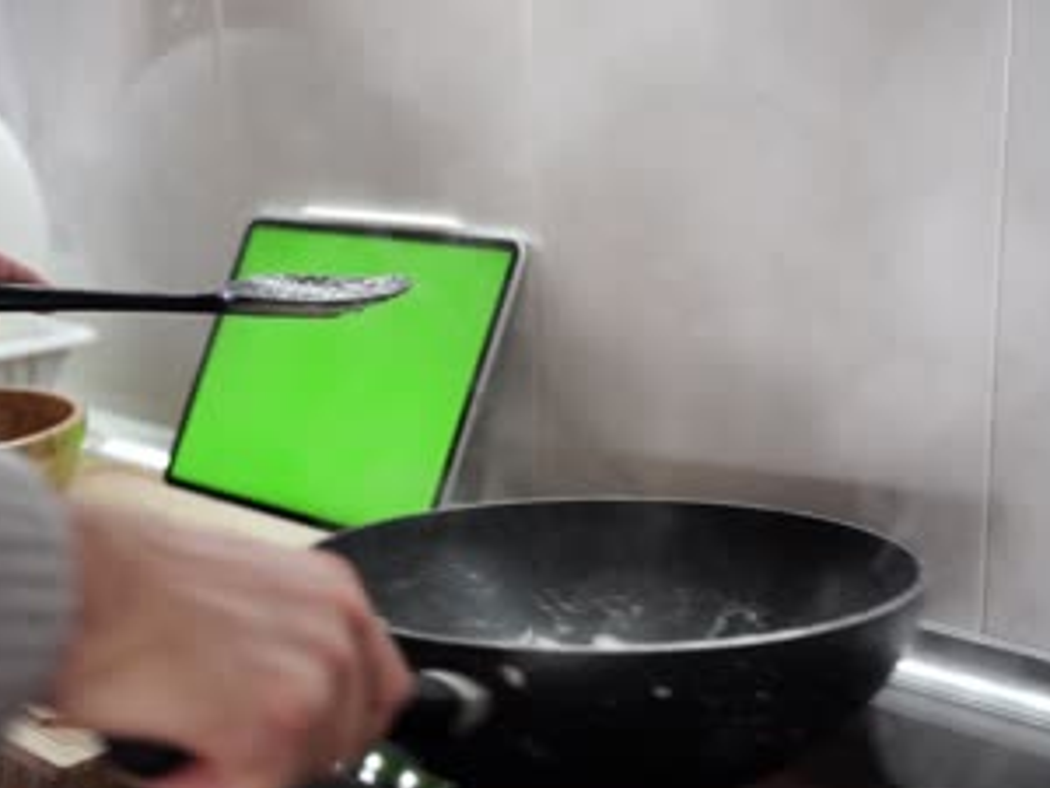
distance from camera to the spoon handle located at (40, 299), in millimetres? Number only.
1203
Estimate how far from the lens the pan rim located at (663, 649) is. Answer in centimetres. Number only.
97.2
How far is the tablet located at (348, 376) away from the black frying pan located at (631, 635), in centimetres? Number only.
36.3
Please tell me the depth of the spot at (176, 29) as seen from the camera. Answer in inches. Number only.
65.2
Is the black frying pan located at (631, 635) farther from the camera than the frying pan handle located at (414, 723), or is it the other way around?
black frying pan
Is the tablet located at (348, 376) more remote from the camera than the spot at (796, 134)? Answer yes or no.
yes
